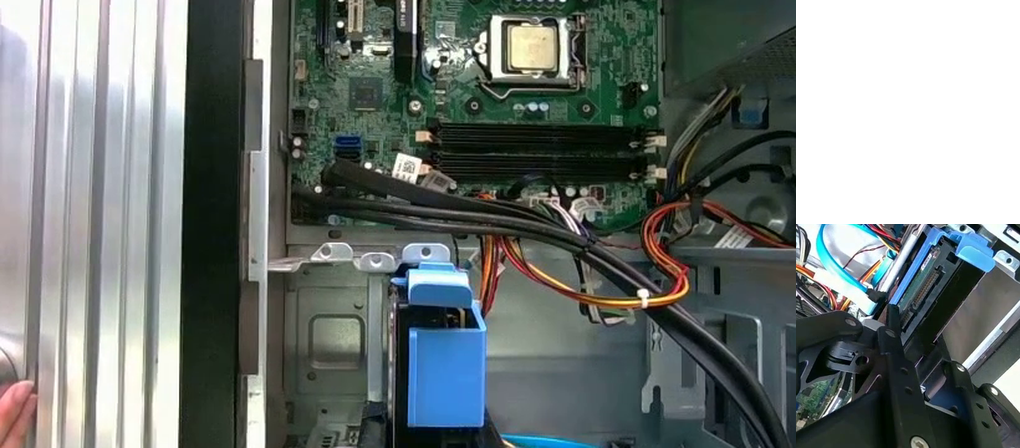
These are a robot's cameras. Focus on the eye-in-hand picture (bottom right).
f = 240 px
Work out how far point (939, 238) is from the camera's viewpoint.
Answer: About 140 millimetres.
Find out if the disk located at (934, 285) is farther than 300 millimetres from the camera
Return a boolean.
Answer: False
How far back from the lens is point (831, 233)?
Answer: About 288 millimetres.
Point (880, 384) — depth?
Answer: About 89 millimetres.
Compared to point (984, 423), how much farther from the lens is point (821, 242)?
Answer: About 48 millimetres.
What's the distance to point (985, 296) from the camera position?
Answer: About 243 millimetres.
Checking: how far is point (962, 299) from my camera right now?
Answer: About 138 millimetres.
